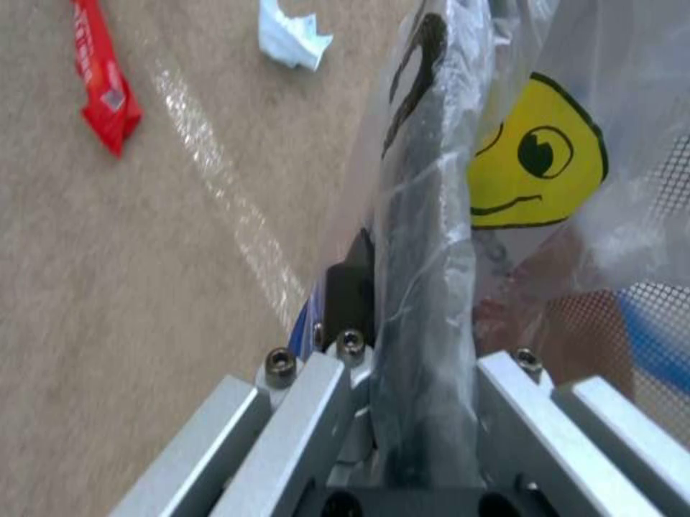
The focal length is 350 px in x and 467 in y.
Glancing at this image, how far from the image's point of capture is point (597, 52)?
12.5 centimetres

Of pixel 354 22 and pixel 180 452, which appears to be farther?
pixel 354 22

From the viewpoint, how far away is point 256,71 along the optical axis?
52.3 centimetres

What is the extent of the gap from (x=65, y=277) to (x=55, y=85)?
0.665 ft

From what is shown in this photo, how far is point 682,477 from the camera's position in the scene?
60mm

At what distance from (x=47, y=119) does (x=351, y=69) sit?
0.420m

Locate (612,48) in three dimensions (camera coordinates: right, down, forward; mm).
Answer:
(97, -57, 125)

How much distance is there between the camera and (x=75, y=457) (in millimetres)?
355

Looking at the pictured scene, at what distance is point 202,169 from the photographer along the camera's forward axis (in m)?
0.466

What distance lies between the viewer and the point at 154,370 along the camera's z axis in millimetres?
391

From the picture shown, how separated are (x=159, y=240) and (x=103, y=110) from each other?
13.7 cm

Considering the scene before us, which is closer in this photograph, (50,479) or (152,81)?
(50,479)

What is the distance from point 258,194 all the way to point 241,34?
0.208 metres

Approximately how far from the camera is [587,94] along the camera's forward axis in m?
0.132

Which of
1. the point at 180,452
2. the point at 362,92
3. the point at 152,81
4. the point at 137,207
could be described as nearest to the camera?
the point at 180,452

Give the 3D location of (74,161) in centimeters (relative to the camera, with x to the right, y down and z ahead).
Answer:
(-33.7, -9.0, 43.1)

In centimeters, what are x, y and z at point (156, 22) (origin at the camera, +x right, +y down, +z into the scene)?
(-27.6, -26.0, 50.8)

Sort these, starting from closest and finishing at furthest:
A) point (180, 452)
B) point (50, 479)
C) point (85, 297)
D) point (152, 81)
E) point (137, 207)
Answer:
point (180, 452), point (50, 479), point (85, 297), point (137, 207), point (152, 81)

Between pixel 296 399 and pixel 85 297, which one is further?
pixel 85 297

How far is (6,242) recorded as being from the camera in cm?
39.2

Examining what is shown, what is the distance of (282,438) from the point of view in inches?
2.68

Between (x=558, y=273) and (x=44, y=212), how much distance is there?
52.3cm

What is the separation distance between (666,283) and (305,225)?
37.5 centimetres
